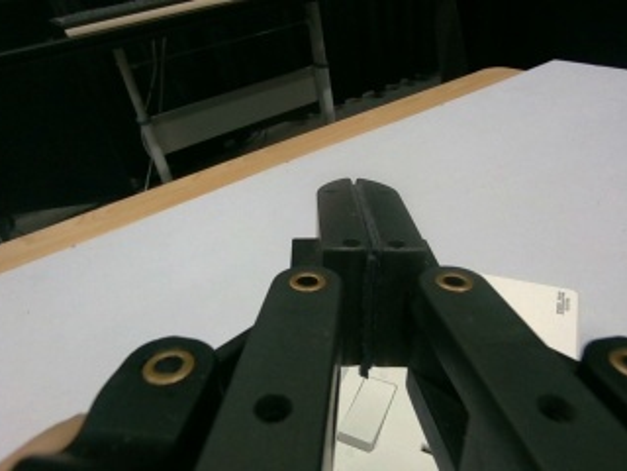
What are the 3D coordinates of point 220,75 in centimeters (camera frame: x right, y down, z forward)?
(-43.6, -75.1, 200.7)

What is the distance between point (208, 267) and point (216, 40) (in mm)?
1902

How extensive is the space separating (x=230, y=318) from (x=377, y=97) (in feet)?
7.962

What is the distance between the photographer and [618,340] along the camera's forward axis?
0.062 meters

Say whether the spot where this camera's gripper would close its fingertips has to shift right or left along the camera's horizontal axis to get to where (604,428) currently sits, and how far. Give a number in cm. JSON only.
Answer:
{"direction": "right", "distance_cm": 2.1}

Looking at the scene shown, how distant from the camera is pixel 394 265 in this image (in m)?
0.086

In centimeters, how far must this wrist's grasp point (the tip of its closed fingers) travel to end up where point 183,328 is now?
18.1

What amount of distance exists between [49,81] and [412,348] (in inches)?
77.91

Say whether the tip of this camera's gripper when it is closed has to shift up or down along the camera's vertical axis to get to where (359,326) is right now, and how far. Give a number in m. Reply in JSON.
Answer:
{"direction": "down", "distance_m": 0.017}

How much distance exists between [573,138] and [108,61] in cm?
174.6

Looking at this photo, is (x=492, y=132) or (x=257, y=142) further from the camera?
(x=257, y=142)

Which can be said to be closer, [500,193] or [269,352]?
[269,352]

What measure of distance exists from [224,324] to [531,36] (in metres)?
1.258

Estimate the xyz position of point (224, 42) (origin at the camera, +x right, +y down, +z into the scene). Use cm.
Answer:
(-40.3, -87.5, 193.2)

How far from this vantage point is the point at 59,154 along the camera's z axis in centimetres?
178.4

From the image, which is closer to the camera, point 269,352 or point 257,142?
point 269,352

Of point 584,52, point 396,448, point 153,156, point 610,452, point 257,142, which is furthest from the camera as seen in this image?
point 257,142

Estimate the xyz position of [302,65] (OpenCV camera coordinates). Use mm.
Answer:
(-53, -864, 2166)

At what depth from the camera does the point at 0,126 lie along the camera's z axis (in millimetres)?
1694

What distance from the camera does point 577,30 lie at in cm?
100.5

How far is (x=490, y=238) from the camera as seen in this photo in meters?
0.280

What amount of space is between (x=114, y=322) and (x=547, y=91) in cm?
49.8

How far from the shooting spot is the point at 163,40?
1802mm

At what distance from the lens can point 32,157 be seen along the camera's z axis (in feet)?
5.807

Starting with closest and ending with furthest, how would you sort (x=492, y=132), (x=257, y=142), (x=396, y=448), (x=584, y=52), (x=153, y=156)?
(x=396, y=448) < (x=492, y=132) < (x=584, y=52) < (x=153, y=156) < (x=257, y=142)

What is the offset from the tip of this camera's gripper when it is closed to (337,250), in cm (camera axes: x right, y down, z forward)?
(-0.7, 0.1, -2.5)

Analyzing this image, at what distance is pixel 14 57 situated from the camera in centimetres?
92.5
